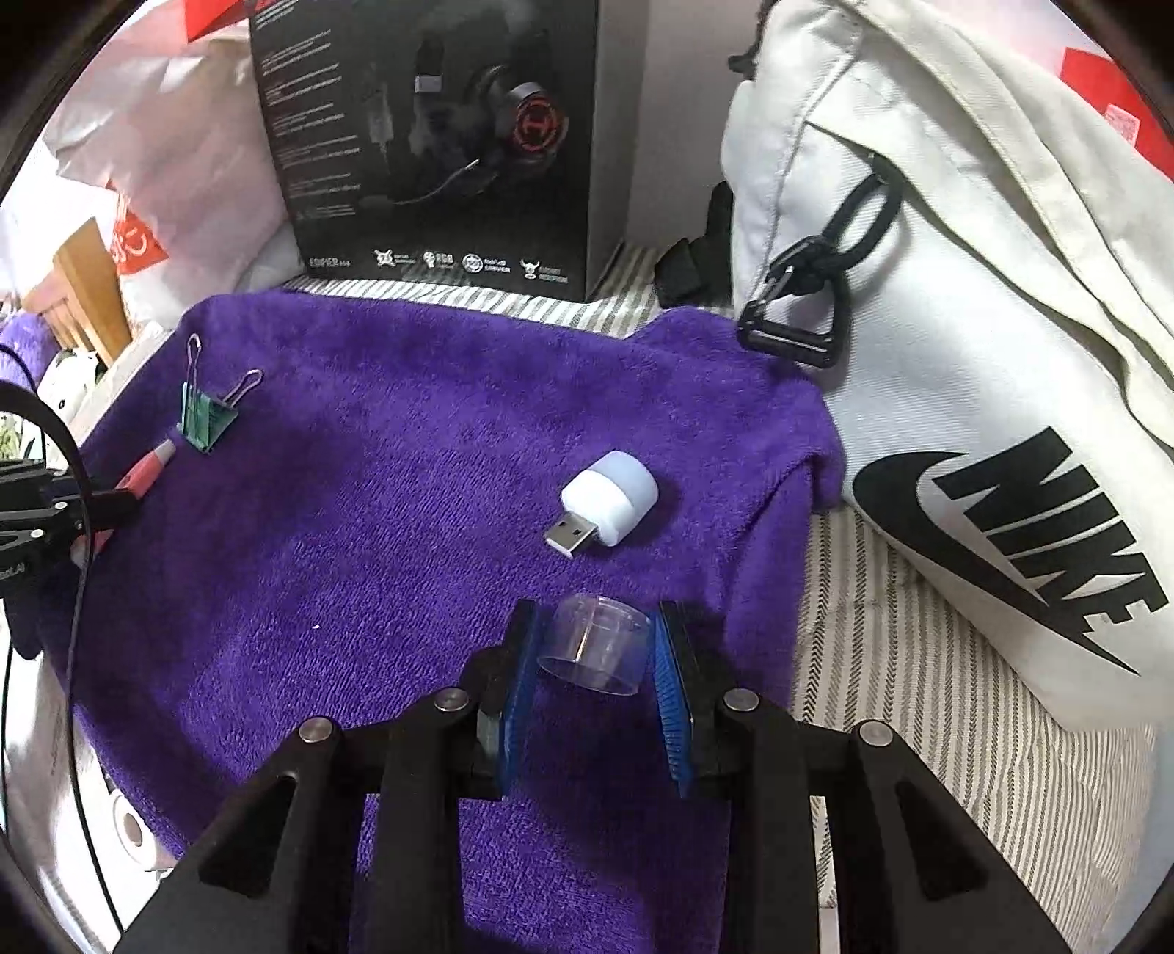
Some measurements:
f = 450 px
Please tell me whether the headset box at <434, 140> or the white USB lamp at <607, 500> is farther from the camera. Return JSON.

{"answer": "headset box"}

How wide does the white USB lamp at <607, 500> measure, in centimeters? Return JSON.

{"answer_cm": 2.3}

